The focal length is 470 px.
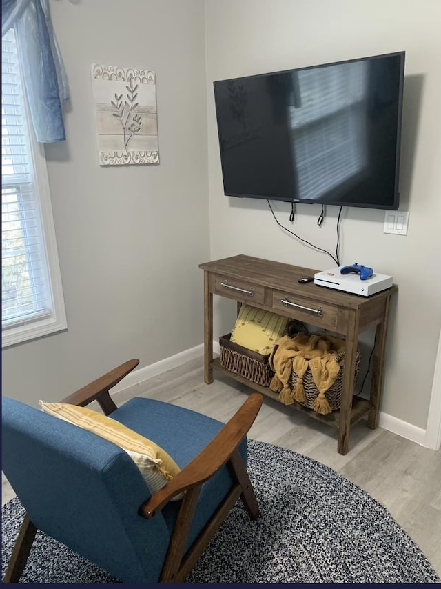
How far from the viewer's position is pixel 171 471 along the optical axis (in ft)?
4.54

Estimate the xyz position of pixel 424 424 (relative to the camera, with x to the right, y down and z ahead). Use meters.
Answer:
(1.03, 0.66, 2.38)

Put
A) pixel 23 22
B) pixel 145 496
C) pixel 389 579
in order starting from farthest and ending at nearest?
pixel 23 22 > pixel 389 579 > pixel 145 496

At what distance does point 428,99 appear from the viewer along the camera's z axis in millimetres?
2059

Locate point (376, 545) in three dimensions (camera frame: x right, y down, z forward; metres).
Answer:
(0.60, 0.96, 1.79)

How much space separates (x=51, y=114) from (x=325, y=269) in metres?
1.63

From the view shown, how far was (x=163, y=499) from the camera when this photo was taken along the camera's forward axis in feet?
4.13

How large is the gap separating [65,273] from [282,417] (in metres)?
1.45

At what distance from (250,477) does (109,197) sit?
167cm

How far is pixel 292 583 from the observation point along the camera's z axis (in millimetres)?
1650

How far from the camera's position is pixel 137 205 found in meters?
2.81

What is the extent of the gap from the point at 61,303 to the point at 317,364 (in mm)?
1403

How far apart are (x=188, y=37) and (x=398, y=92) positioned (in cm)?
146

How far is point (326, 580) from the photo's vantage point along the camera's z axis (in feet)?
5.44

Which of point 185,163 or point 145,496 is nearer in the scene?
point 145,496

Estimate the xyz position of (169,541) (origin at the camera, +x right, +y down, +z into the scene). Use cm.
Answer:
(-15, 73, 139)

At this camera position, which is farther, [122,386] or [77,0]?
[122,386]

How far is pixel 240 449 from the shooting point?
171cm

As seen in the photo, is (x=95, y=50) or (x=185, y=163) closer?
(x=95, y=50)

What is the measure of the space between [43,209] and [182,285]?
1091 millimetres

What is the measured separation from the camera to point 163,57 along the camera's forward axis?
275 cm

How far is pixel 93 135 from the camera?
2.53 m

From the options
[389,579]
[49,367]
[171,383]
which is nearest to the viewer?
[389,579]
